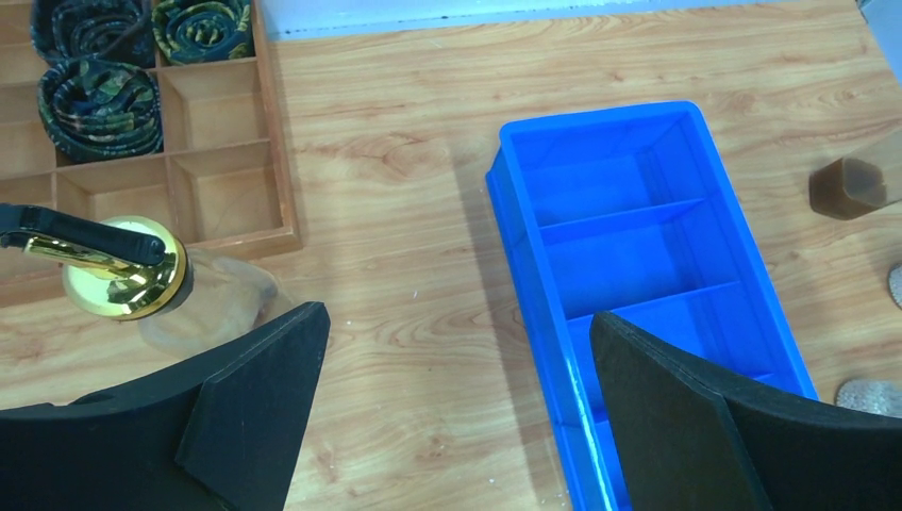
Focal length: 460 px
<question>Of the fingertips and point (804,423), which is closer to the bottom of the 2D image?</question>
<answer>Point (804,423).</answer>
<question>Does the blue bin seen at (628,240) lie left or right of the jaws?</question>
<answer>Right.</answer>
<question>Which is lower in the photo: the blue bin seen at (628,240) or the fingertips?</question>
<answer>The fingertips.</answer>
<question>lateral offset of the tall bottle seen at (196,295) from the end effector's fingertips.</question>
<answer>Left: 10.0 cm.</answer>
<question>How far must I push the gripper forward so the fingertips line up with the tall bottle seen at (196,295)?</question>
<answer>1.8 cm.</answer>
